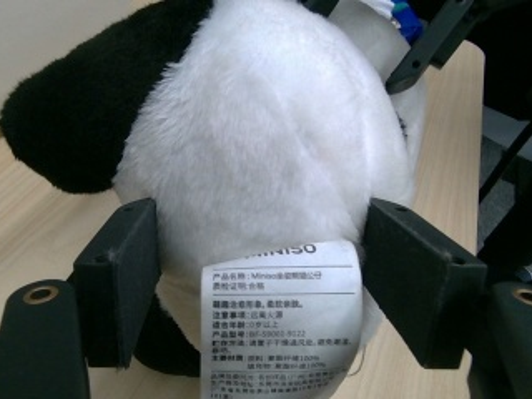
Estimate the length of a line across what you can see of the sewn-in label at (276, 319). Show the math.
True size ≈ 3.4 cm
Endpoints: (201, 319), (361, 319)
Size in pixels = 361 − 201 = 160 px
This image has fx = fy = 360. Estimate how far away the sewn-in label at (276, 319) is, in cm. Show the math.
Distance from the camera = focal length × true size ÷ size in pixels = 360 × 3.4 ÷ 160 = 7.7 cm
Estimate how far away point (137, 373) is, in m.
0.181
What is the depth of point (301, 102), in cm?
8.8
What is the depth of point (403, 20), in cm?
36.9
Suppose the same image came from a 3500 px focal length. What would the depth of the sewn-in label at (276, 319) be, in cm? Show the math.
Distance from the camera = focal length × true size ÷ size in pixels = 3500 × 3.4 ÷ 160 = 74.4 cm
